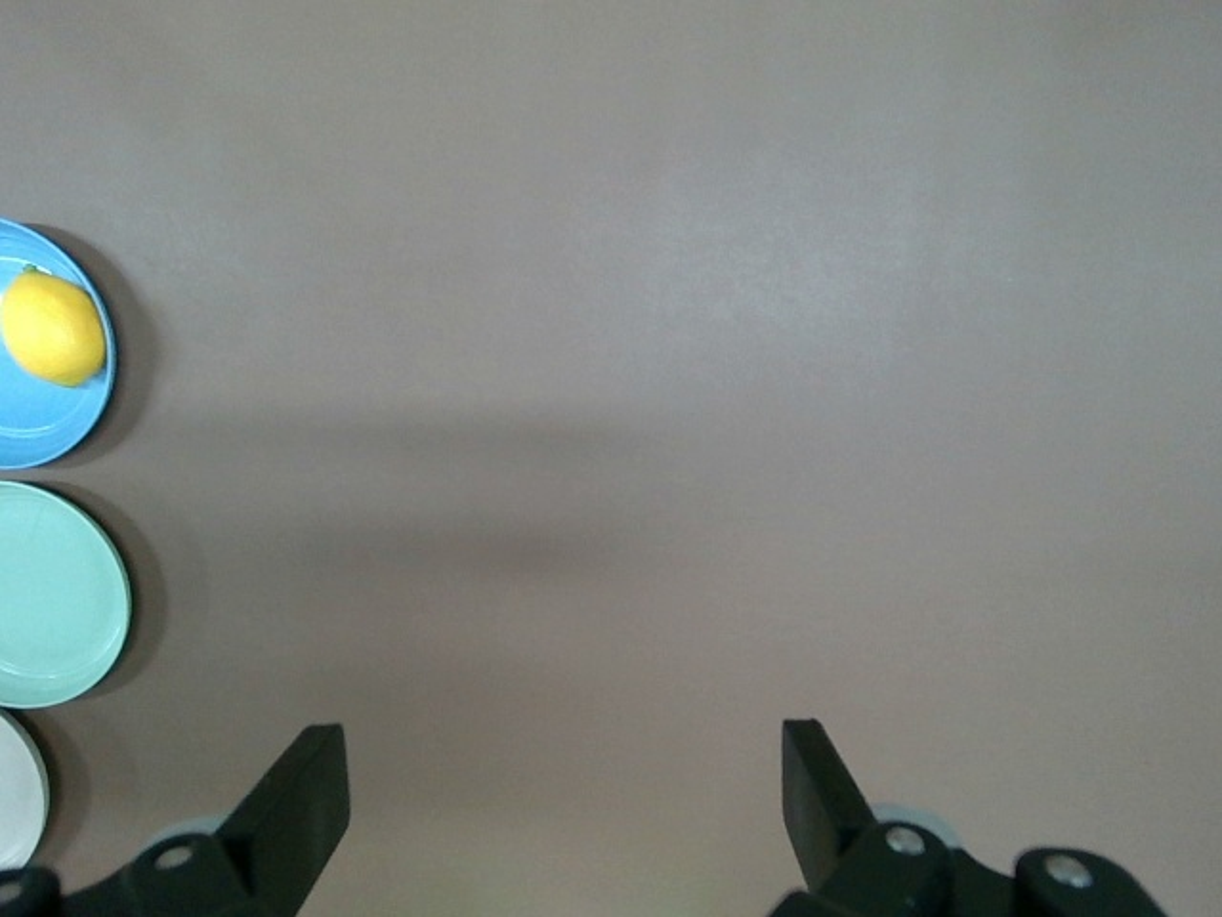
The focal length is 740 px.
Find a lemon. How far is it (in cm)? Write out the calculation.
Pixel: (48, 316)
Endpoints: (31, 373), (75, 286)
Size in the image = √((75 − 31)² + (373 − 286)²) = 97 px
True size ≈ 7.4 cm
Distance = focal length × true size / size in the image = 740 × 7.4 / 97 = 56.5 cm
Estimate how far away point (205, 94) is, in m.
0.559
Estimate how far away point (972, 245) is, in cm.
54.9
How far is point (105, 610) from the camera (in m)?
0.630
